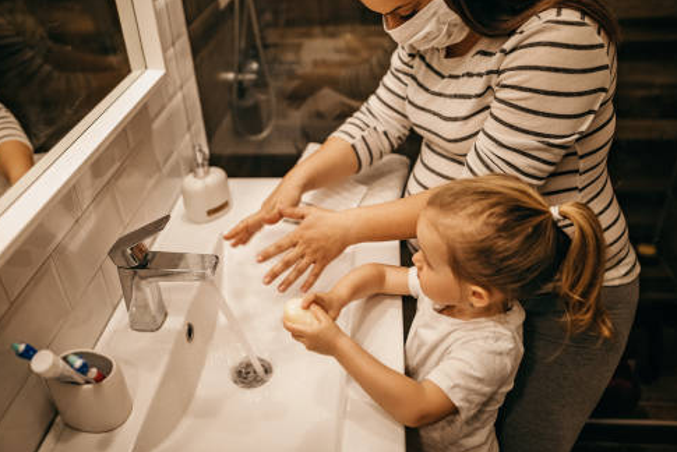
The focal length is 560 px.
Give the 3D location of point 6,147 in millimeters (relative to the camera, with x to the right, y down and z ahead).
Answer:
(-459, -109, 749)

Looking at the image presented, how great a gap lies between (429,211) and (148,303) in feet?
1.54

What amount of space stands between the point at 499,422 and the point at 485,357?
0.98ft

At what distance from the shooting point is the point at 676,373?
1.83m

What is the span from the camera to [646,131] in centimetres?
183

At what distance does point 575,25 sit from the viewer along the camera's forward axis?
0.83 metres

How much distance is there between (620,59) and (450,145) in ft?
3.19

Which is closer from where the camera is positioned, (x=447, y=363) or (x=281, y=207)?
(x=447, y=363)

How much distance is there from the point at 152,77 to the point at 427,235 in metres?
0.64

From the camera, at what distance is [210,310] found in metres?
1.03

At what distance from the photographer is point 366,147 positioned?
1240mm

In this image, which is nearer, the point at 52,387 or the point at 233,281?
the point at 52,387

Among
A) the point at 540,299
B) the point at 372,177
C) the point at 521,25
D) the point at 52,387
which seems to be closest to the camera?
the point at 52,387

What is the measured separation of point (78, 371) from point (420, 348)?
0.51m

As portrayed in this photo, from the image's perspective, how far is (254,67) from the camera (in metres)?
1.54

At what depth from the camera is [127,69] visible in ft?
3.48

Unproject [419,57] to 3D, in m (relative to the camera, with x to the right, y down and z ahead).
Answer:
(0.16, -0.33, 1.07)

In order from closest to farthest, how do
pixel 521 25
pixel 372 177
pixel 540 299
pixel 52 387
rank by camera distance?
pixel 52 387 < pixel 521 25 < pixel 540 299 < pixel 372 177

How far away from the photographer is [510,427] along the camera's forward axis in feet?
3.43

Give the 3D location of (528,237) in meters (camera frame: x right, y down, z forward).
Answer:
(0.27, 0.02, 0.79)

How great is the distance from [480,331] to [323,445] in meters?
0.29

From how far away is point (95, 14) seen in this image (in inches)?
38.3
